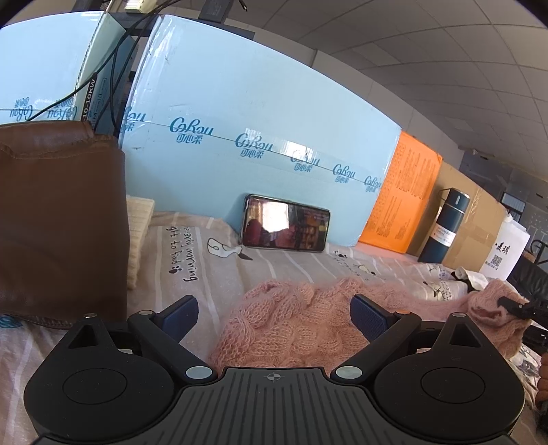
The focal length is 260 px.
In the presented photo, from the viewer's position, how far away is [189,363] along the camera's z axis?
0.209 ft

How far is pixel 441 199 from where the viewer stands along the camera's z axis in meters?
0.583

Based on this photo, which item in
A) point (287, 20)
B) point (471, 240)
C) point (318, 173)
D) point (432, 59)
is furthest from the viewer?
point (287, 20)

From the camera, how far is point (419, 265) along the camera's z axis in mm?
517

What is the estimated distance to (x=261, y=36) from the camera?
10.218 ft

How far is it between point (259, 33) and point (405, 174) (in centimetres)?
398.7

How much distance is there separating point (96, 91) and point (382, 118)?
0.476 metres

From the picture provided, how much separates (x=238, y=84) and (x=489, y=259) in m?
1.078

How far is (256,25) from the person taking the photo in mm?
2991

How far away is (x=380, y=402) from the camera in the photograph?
0.046m

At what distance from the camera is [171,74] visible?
0.777ft

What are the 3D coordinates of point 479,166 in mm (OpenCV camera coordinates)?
(5025, -1708, 4623)

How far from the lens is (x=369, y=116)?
0.394 m

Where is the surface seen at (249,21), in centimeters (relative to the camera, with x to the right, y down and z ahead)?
(-38.9, -326.4, 286.7)

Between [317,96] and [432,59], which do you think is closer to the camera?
[317,96]

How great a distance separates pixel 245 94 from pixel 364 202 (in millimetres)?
310

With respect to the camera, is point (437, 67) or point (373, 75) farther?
point (373, 75)

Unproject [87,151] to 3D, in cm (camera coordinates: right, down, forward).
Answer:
(-18.2, -8.2, 19.0)

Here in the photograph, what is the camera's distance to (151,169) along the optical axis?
0.917 feet

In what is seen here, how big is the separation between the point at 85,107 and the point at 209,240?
0.255 m

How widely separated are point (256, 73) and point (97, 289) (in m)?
0.298

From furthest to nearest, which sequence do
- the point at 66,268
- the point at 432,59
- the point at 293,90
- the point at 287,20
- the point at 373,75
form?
1. the point at 373,75
2. the point at 287,20
3. the point at 432,59
4. the point at 293,90
5. the point at 66,268

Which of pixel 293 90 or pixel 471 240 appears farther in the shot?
pixel 471 240
